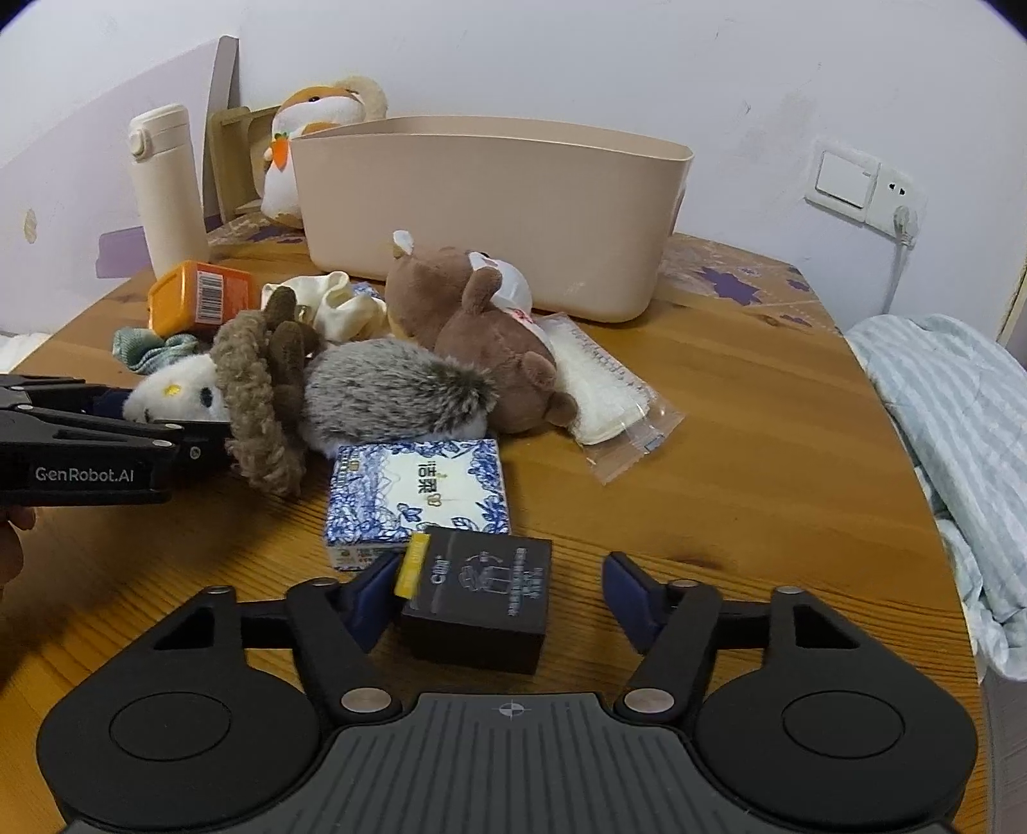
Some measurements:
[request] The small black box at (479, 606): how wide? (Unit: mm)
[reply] 37 millimeters
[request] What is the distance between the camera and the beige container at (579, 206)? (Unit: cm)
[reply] 24.9 centimeters
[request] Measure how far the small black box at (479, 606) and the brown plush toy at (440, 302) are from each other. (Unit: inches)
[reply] 5.5 inches
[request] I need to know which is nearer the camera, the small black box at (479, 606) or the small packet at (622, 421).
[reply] The small black box
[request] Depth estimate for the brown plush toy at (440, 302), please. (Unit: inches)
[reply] 8.2 inches
